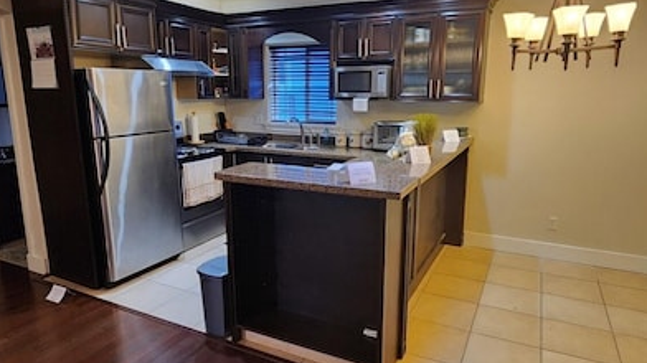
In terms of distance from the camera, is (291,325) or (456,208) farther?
(456,208)

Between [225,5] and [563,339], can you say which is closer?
[563,339]

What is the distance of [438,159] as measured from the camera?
2.81 meters

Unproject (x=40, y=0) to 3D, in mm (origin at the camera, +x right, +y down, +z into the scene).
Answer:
(-2014, -1285, 2909)

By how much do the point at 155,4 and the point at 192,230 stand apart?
204 cm

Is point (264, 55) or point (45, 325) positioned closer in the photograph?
point (45, 325)

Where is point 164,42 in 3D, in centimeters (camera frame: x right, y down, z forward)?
(-148, -129, 382)

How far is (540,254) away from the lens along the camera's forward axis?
401 cm

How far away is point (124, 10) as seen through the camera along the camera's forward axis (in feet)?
10.6

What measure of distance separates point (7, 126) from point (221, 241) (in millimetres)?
3021

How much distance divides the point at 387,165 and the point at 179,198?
205cm

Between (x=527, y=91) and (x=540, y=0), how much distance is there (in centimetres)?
76

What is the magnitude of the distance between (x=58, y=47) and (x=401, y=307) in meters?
2.91

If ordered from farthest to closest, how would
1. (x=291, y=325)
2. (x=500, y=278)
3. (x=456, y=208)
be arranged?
(x=456, y=208), (x=500, y=278), (x=291, y=325)

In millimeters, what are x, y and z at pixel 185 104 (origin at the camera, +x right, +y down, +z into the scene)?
(-1545, -860, 4637)

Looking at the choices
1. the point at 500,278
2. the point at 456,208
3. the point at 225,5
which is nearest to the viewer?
the point at 500,278

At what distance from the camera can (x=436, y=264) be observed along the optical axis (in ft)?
12.5

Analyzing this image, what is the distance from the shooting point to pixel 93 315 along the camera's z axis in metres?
2.93

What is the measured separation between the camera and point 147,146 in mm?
3374

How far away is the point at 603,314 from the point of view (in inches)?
118

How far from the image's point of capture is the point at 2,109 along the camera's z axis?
4797 millimetres

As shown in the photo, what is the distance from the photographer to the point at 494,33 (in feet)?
12.4

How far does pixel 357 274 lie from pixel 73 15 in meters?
2.60
